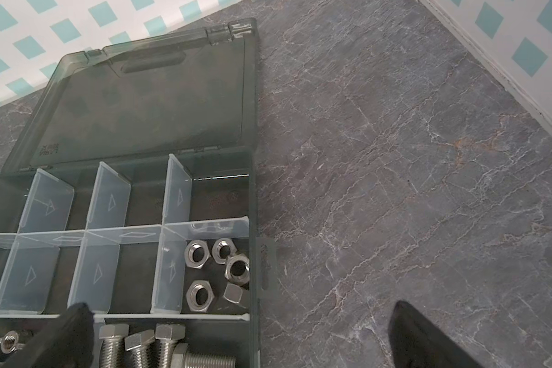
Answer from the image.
Operator: To approach the lid from its side facing away from the gripper, should you come in from the right or left, in the camera's view?
Robot: Left.
Operator: If you index the photo as a matrix with rows counted from the top, does the silver nut seen at 237,261 sit in a later row than the lid?
Robot: Yes.
Operator: Which direction should the silver nut seen at 237,261 be pushed, toward the camera or away from the camera, so it ends up the same distance from the lens as the lid?
Robot: Away from the camera.
Operator: After mirroring the image top-to-bottom, which would appear higher, the lid or the silver nut seen at 237,261?
Robot: The silver nut.
Operator: Hit the lid sideways toward the nearest side edge of the frame. Which way is that, left or right?
Robot: Left.
